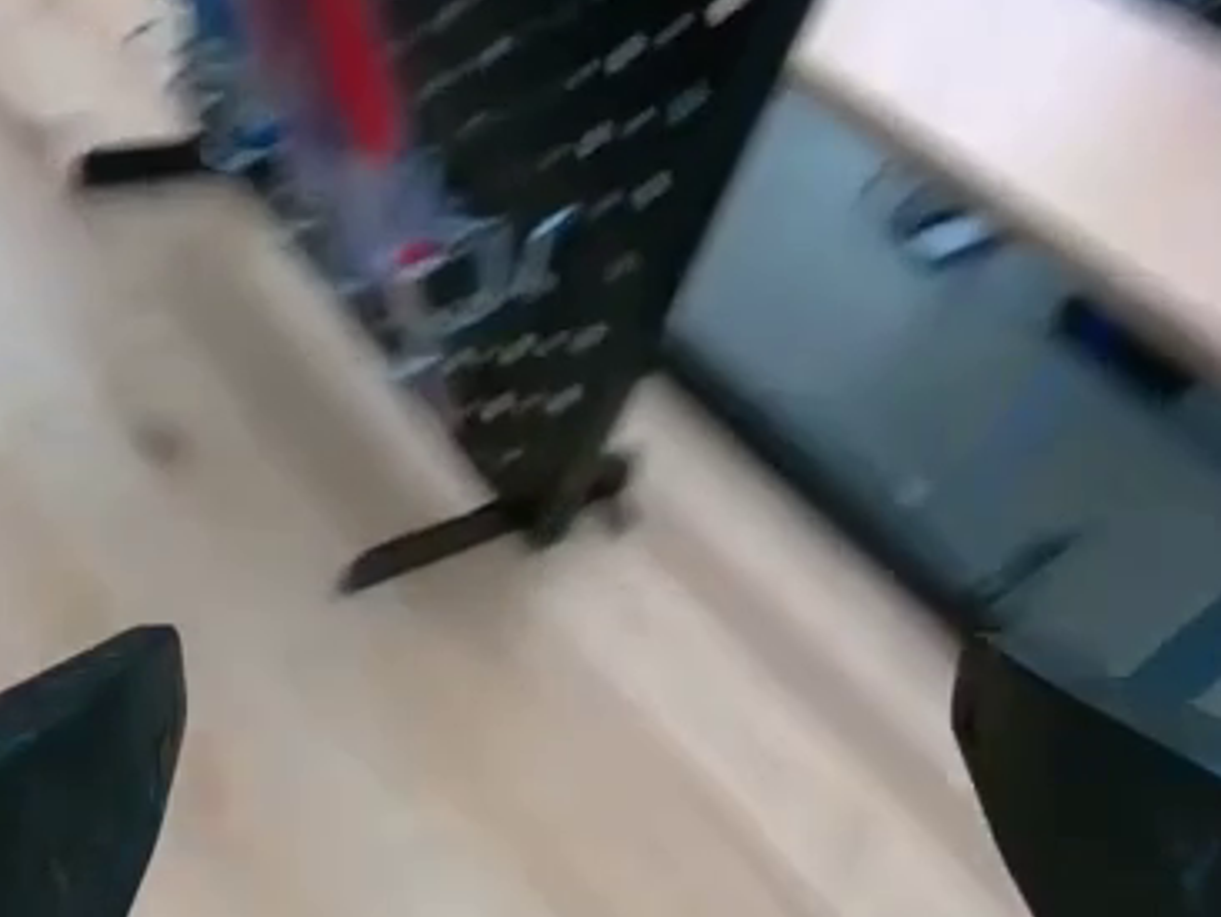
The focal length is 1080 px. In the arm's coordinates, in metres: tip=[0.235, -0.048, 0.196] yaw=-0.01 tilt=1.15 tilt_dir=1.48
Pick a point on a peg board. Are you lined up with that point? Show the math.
Peg board: at (552, 78)
Going straight down, the gripper lands: below the image
Error right in the image ≈ 0.019 m
Error up in the image ≈ 0.229 m
Image right, in the arm's axes = (cos(yaw), sin(yaw)) = (cos(-0.01), sin(-0.01)) = (1.000, -0.010)
Image up, in the arm's axes = (-sin(yaw), cos(yaw)) = (0.010, 1.000)
Move = error right × image right + error up × image up = 0.019 × (1.000, -0.010) + 0.229 × (0.010, 1.000) = (0.021, 0.229) m
Target = tip + move = (0.235, -0.048) + (0.021, 0.229) = (0.256, 0.181) m
Length of the move = √(0.021² + 0.229²) = 0.230 m
Lined up (within 0.02 m)? 0.230 ≥ 0.02, so no
